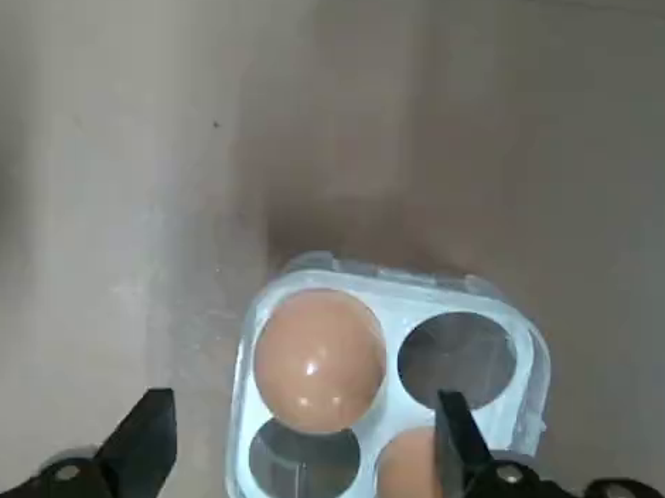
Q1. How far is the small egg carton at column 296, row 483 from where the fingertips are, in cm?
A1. 7.2 cm

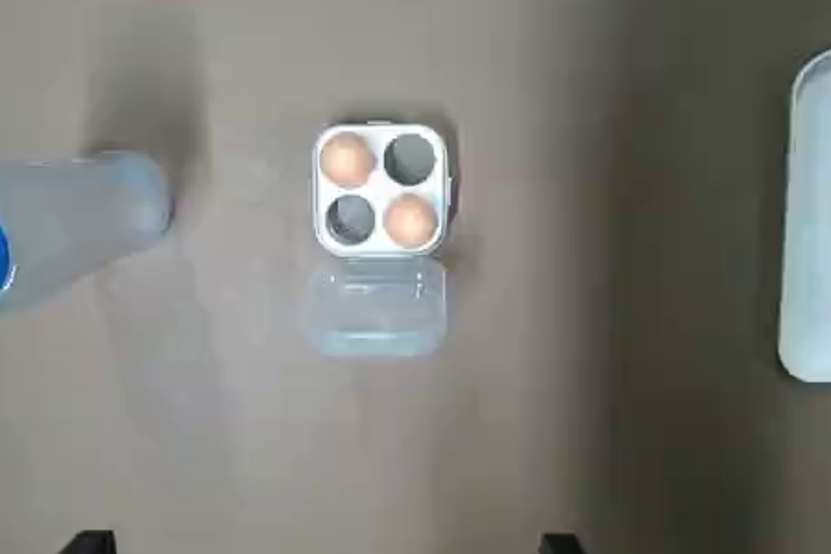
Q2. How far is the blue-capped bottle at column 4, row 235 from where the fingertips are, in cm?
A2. 30.6 cm

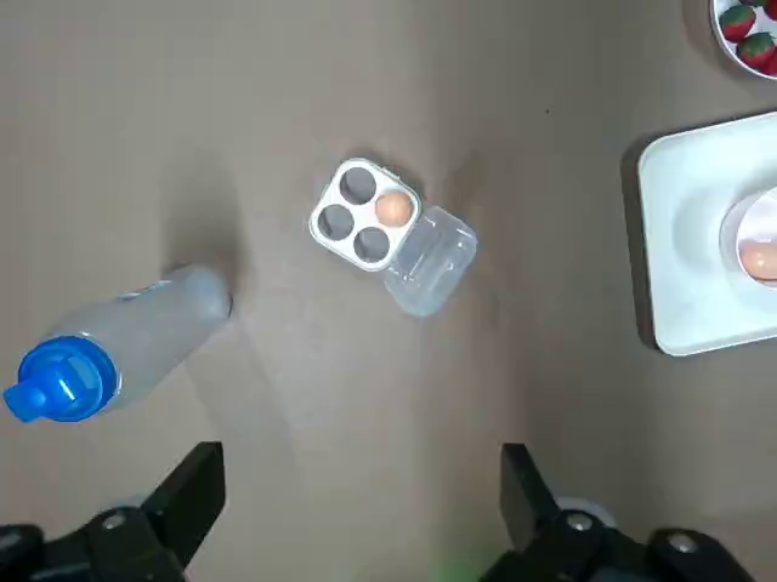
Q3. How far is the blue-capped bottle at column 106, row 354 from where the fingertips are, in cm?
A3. 27.5 cm

